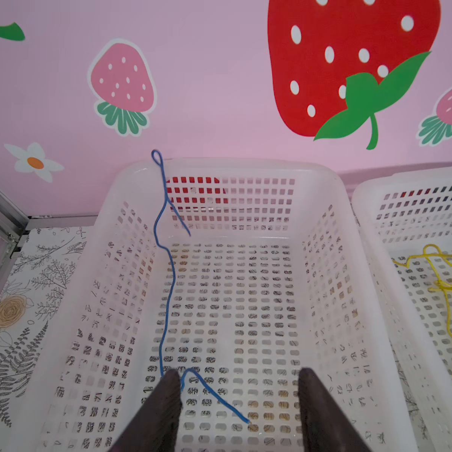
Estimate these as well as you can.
**I'd like the distance from the camera to the white basket at pixel (411,195).**
30.5 centimeters

**How big is the sideways gap from the hand to the white basket at pixel (411,195), and which way?**
Right: 20.9 centimeters

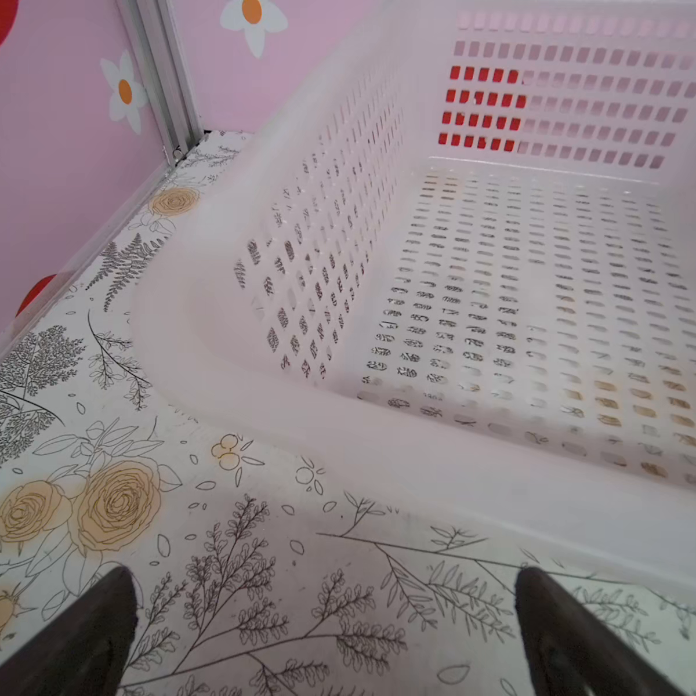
**I'd like the distance from the camera to the white basket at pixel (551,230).**
26.7 centimeters

**How big is the sideways gap from the hand to the white basket, and which way?**
Right: 15.6 centimeters

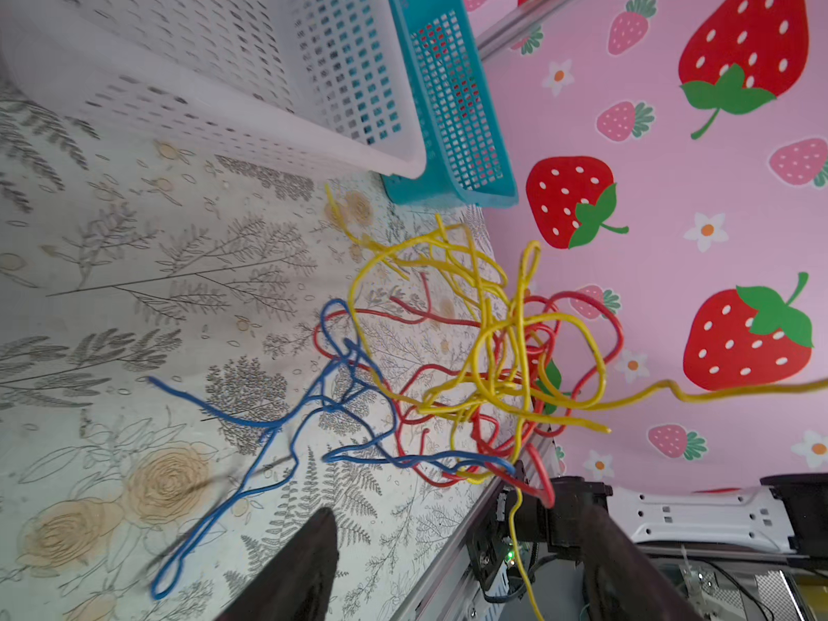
**I'd like the distance from the camera to the white basket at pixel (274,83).**
32.2 centimeters

**How big is the sideways gap from the hand to the white basket, and which way?**
Left: 16.9 centimeters

